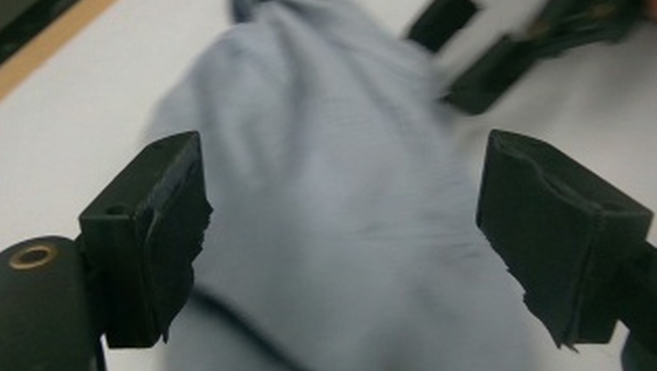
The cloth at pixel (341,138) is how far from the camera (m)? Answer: 0.210 m
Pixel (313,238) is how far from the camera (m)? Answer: 0.190 m
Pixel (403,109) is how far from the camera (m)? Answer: 0.215 m
